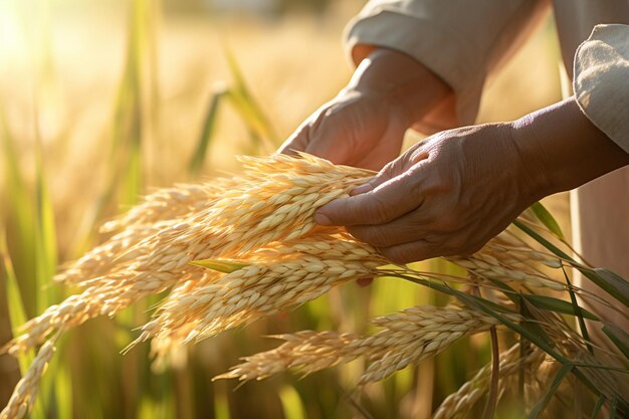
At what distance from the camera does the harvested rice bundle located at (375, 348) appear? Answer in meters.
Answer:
0.876
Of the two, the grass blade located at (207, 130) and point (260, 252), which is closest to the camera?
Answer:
point (260, 252)
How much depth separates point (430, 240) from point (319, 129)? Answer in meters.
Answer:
0.156
